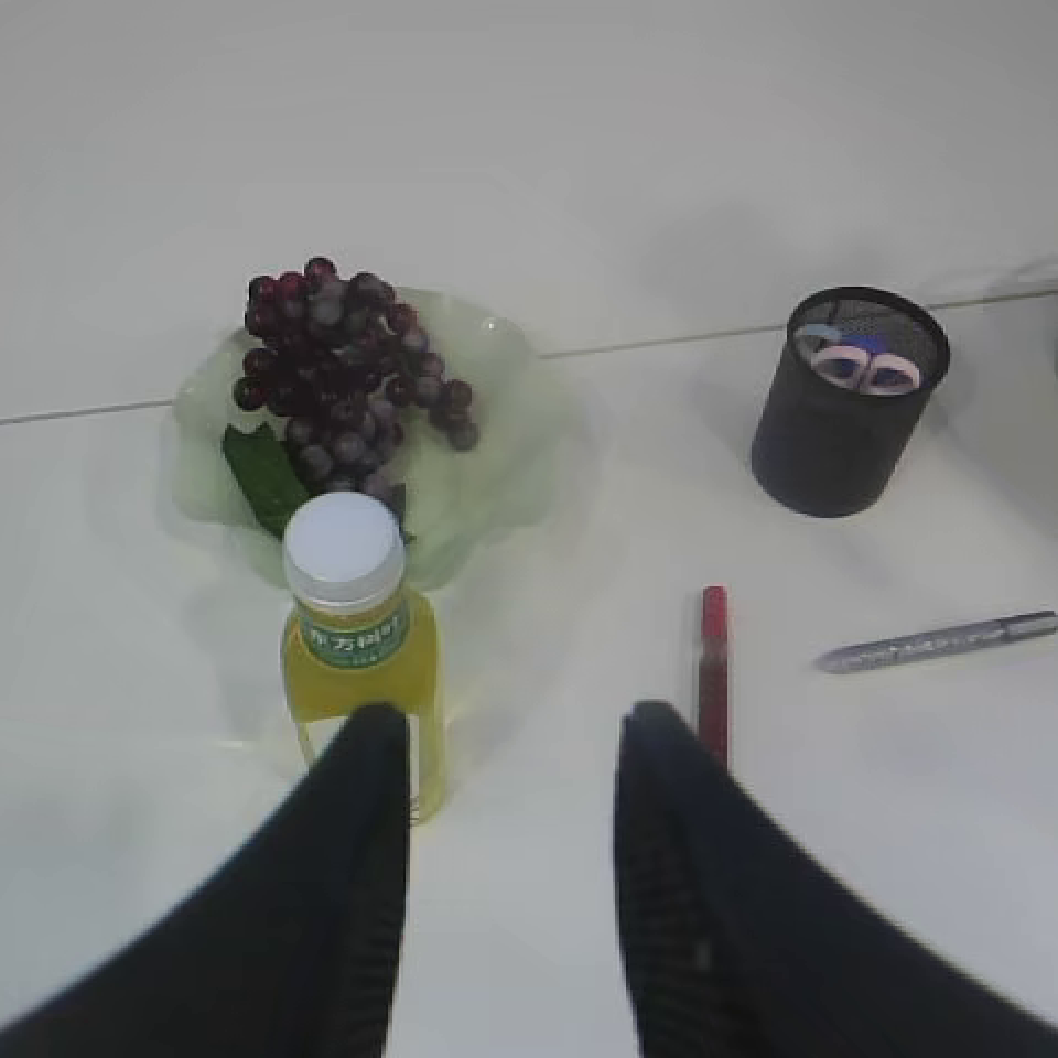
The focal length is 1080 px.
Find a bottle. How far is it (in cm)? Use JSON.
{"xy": [360, 633], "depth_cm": 38.0}
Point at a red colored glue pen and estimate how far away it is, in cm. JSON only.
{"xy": [713, 715], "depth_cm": 54.0}
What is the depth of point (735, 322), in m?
0.722
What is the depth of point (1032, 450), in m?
0.656
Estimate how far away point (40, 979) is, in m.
0.471
